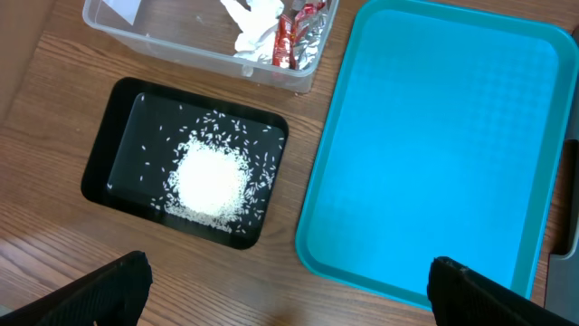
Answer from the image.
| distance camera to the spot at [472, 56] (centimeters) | 41.6 |
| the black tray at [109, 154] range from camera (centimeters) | 44.3 |
